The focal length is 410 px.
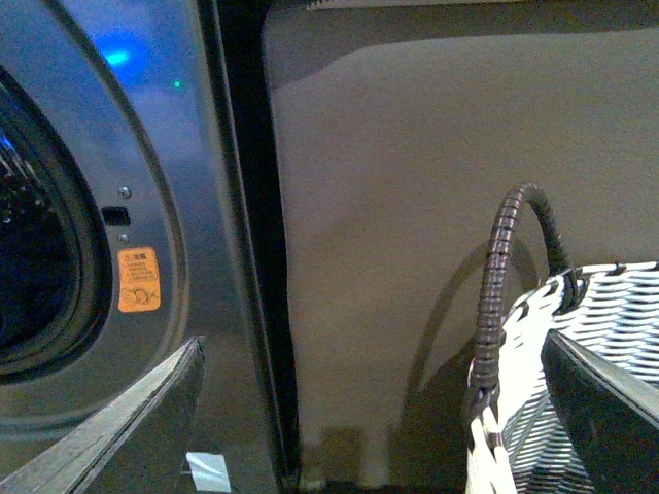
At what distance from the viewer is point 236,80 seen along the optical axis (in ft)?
0.877

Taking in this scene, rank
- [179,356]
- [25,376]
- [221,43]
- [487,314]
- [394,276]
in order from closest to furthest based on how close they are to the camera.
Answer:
[179,356]
[487,314]
[221,43]
[394,276]
[25,376]

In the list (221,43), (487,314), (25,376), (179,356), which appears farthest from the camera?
(25,376)

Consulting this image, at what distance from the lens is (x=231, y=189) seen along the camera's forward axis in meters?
0.292

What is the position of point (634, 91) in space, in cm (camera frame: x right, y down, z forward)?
(18.8, -9.9, 25.1)

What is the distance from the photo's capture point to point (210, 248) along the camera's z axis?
0.311 meters

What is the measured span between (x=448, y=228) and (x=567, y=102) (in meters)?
0.110

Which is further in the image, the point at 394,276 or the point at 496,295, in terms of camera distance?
the point at 394,276

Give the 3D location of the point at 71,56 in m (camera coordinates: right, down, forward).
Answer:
(-0.156, -0.118, 0.245)

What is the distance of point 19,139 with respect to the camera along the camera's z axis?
0.282m

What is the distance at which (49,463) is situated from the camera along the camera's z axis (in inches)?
2.46

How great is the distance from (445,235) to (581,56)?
0.138 m

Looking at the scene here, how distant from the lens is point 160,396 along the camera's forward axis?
0.265 ft

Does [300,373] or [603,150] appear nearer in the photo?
[603,150]

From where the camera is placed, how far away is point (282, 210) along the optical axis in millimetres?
323

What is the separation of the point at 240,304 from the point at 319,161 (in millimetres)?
132

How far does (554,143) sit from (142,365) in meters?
0.380

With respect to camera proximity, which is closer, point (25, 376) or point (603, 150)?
point (603, 150)

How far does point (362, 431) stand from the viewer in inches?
16.35

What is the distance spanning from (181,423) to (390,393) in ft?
1.057

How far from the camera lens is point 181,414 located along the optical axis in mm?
90

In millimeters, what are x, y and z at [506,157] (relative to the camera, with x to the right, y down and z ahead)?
(119, -63, 275)

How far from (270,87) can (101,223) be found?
0.558ft
